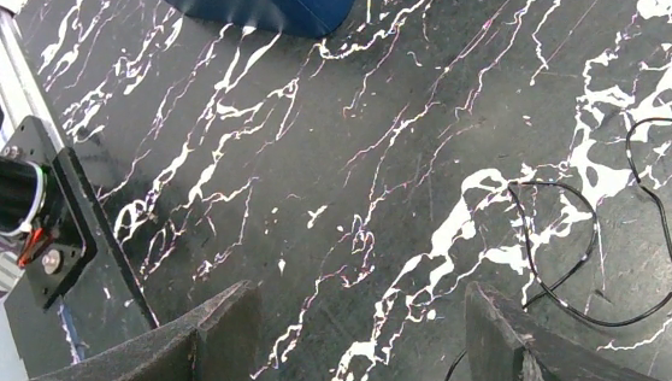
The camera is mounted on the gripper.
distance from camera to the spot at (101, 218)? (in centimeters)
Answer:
That's 42.3 centimeters.
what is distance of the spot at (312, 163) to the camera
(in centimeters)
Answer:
It's about 31.1 centimeters away.
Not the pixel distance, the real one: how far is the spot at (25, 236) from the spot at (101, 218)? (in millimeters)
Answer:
I get 87 millimeters.
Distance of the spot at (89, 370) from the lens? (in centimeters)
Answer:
Looks like 8.5 centimeters.
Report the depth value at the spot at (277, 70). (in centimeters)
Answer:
About 35.2 centimeters from the camera.
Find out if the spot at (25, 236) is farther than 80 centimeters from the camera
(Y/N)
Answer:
N
